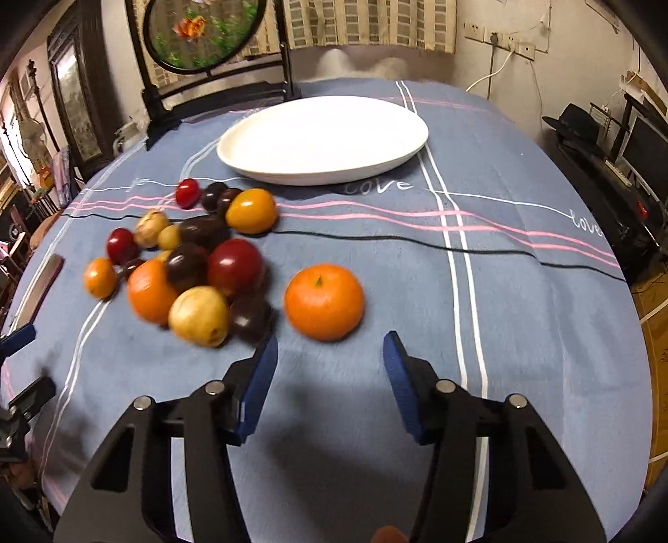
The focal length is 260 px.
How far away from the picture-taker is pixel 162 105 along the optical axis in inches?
16.61

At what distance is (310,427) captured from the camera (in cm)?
11.6

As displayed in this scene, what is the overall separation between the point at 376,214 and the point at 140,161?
1.597 feet

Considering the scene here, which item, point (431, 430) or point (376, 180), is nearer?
point (431, 430)

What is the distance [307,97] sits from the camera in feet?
1.437

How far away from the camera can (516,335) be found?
12.9 centimetres

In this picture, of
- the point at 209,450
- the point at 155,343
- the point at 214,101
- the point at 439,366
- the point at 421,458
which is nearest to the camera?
the point at 209,450

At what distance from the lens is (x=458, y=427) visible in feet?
0.183

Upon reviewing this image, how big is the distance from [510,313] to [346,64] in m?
1.115

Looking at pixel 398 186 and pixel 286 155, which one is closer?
pixel 398 186

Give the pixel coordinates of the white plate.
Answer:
(250, 163)

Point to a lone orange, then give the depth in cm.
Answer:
(323, 301), 12.8 cm

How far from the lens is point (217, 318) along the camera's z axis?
0.136 m

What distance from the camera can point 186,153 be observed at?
0.337 m

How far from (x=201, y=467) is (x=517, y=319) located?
18.0cm

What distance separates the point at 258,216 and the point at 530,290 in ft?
0.697

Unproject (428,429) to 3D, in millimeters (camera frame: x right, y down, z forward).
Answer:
(29, 47, 62)

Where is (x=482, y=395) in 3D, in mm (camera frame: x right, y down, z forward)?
(84, 68, 113)

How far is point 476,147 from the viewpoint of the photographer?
26.2 cm
